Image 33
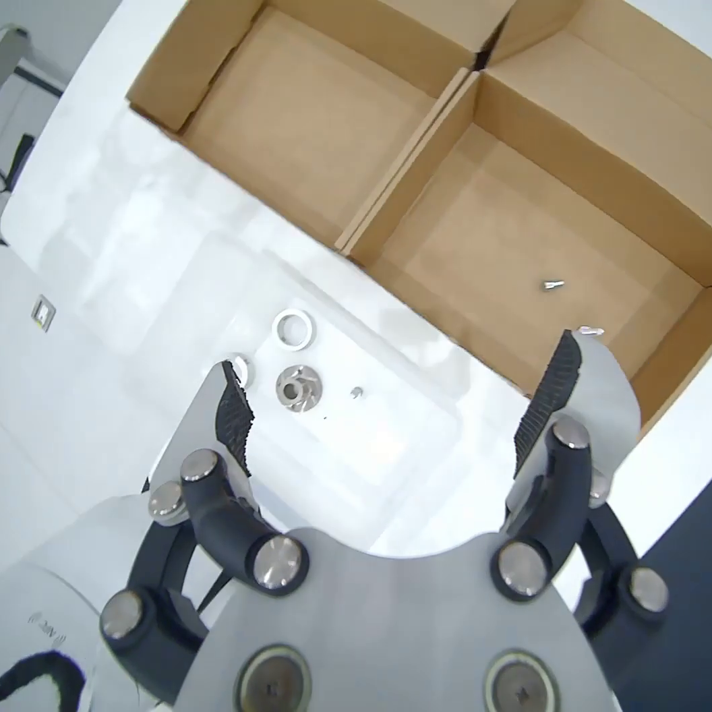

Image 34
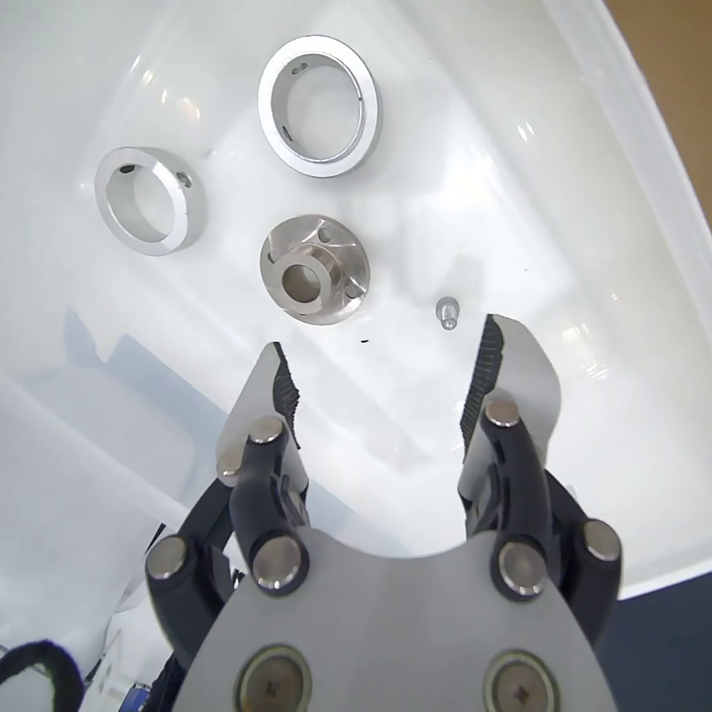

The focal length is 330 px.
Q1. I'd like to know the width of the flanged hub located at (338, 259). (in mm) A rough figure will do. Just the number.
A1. 55

